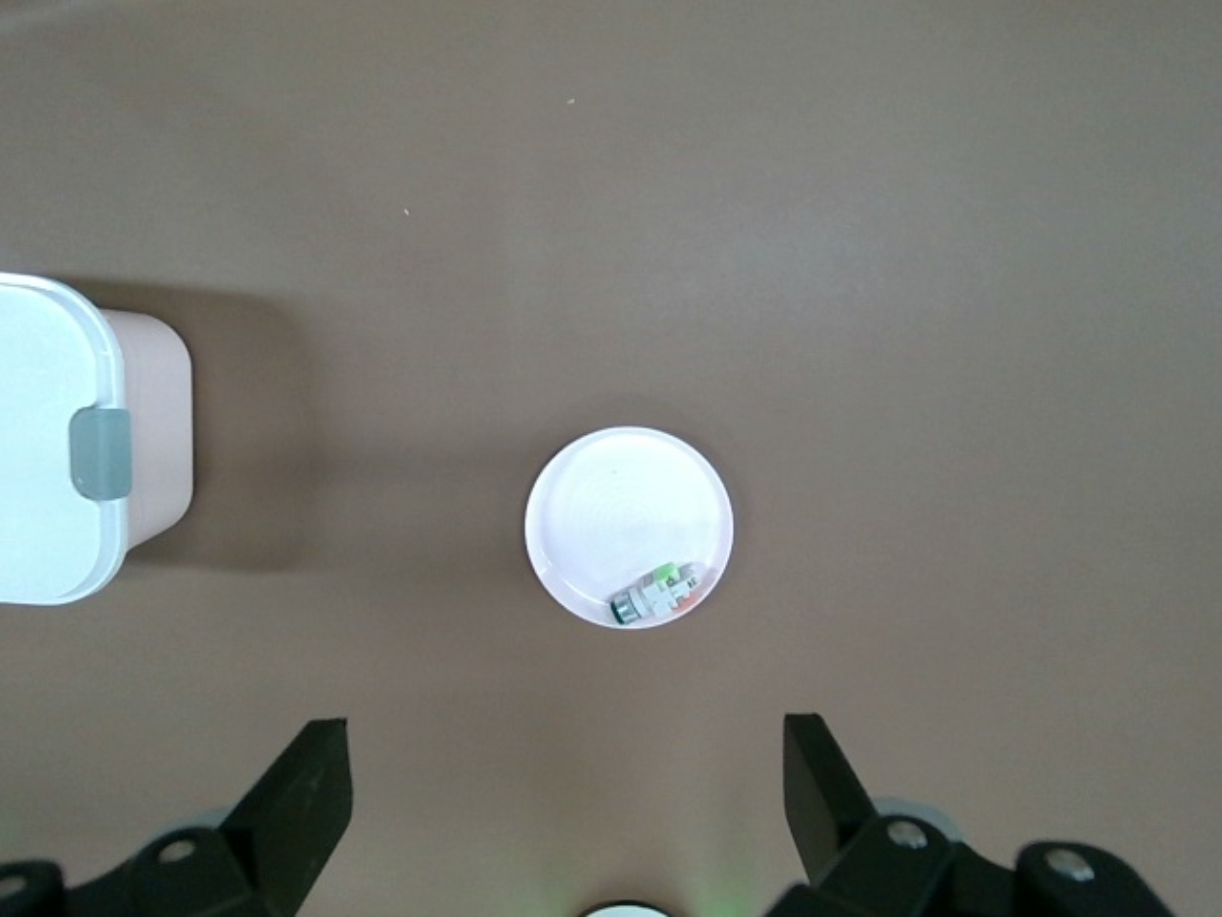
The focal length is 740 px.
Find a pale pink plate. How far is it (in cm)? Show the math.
Location: (611, 509)
Opposite edges: (526, 528), (734, 528)
Span in pixels = 734 - 526 = 208 px
Actual span ~ 18.6 cm
Depth = focal length * actual span / span in pixels = 740 * 18.6 / 208 = 66.2 cm
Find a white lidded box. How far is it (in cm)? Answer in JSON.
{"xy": [50, 440], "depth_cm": 51.5}
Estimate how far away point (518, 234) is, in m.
0.63
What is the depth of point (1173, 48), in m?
0.59
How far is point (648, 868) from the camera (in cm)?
73.4
